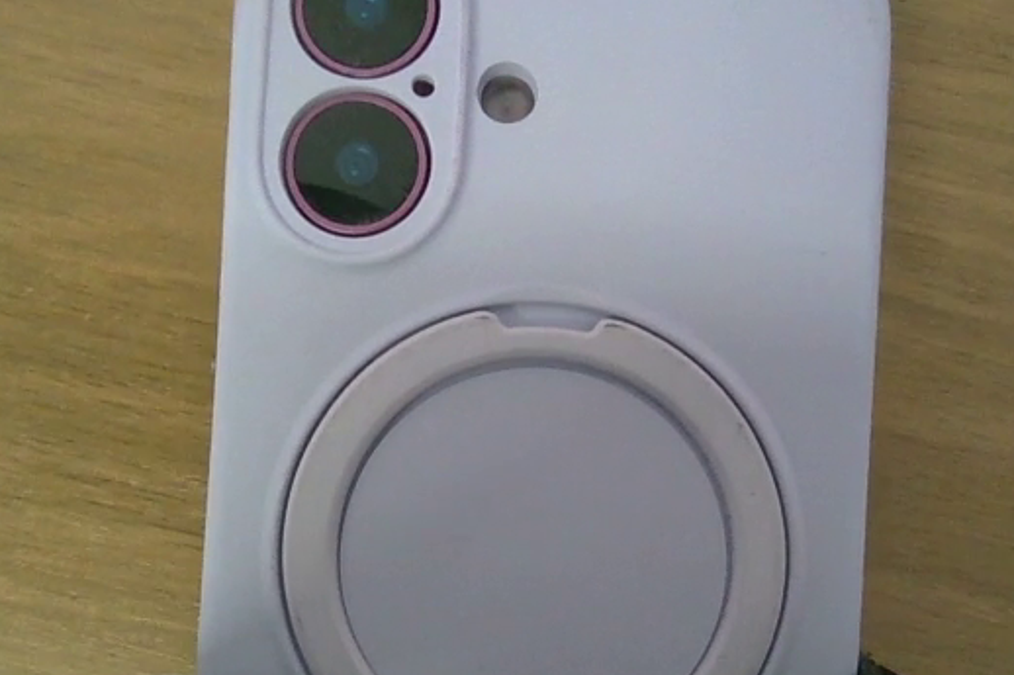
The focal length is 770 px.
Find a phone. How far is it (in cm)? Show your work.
Pixel: (551, 282)
Endpoints: (214, 433), (868, 466)
Span in the image = sqrt((868 - 214)**2 + (466 - 433)**2) = 655 px
Real span ~ 7.2 cm
Depth = focal length * real span / span in the image = 770 * 7.2 / 655 = 8.5 cm
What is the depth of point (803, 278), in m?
0.084
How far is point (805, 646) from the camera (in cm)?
8.3
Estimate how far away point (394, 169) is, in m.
0.083
